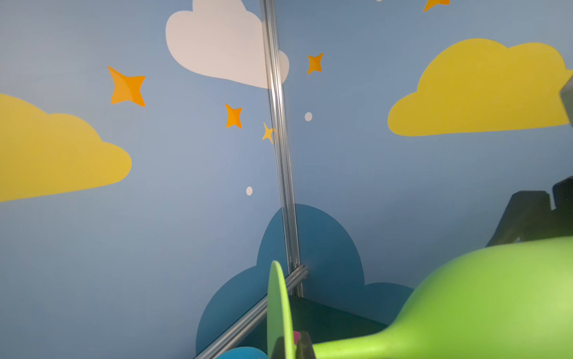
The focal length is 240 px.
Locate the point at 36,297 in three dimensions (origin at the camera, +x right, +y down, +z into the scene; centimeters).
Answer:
(-36.1, 15.8, 33.3)

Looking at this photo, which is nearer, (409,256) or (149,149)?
(149,149)

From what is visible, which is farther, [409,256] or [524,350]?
[409,256]

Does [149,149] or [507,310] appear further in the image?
[149,149]

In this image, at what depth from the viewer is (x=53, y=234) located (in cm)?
35.4

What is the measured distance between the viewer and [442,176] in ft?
1.914

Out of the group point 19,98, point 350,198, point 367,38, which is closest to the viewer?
point 19,98

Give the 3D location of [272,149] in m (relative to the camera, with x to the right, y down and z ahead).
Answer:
(-0.044, -0.084, 0.788)

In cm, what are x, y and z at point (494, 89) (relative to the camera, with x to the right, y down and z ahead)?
(42.5, -16.9, 51.2)

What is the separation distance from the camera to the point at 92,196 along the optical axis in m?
0.396

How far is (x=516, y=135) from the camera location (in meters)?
0.501

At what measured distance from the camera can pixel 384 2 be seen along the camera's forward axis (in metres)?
0.601

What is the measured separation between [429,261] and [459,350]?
0.639 m

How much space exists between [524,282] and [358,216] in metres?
0.638

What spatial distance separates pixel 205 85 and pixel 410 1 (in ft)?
1.601

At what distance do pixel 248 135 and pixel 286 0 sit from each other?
1.205ft

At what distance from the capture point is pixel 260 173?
742mm

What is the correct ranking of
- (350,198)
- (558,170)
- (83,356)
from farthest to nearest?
(350,198) > (558,170) > (83,356)

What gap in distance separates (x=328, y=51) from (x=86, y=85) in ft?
1.790

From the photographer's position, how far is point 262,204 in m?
0.745

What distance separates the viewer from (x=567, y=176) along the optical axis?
468mm

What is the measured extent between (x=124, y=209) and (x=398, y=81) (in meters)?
0.646

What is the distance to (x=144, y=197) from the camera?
18.20 inches
